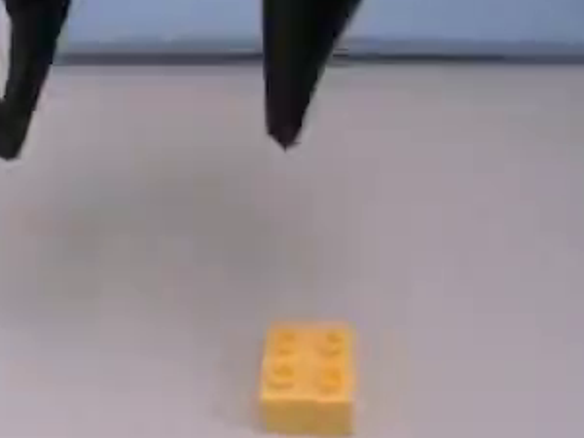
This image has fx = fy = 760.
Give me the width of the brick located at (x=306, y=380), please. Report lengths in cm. 3.2
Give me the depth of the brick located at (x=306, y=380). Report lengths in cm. 26.0
